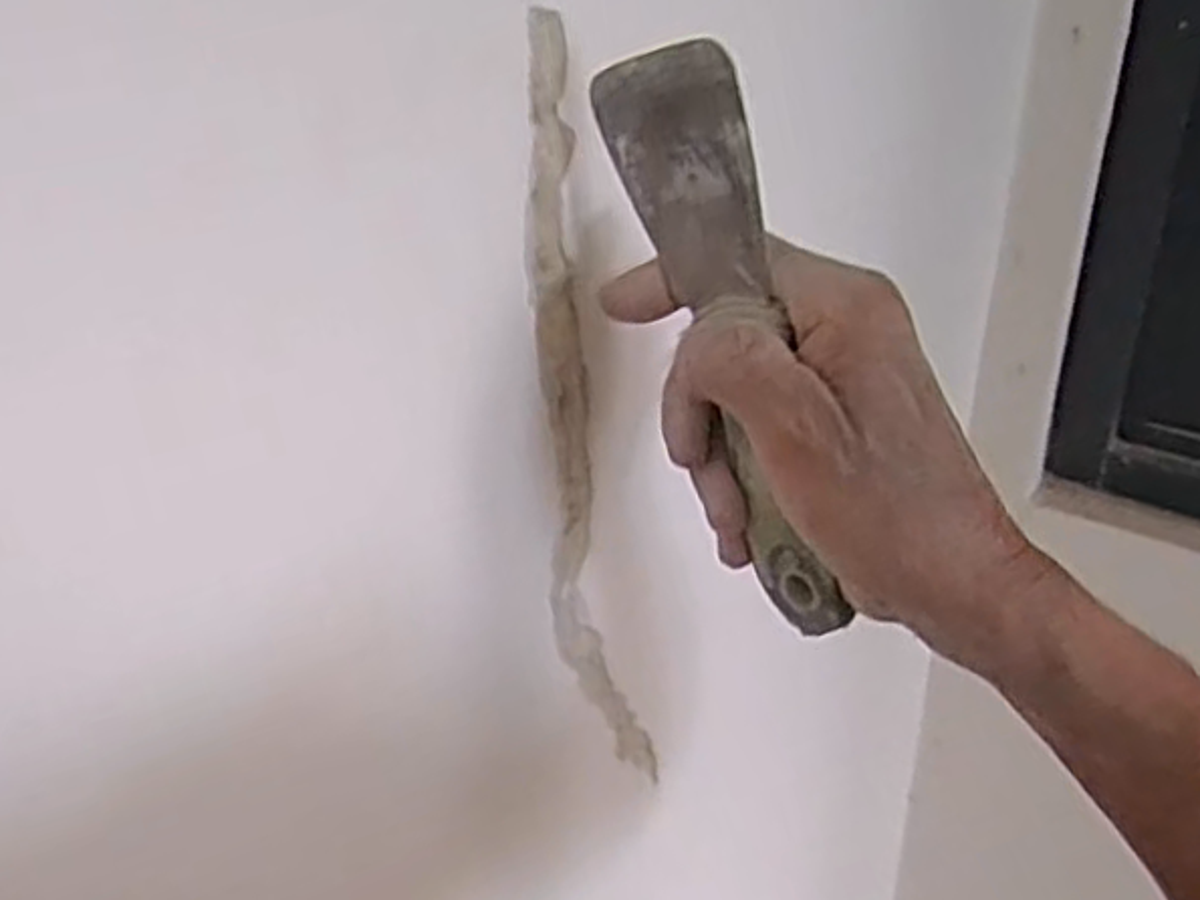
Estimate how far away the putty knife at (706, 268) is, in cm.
36.1
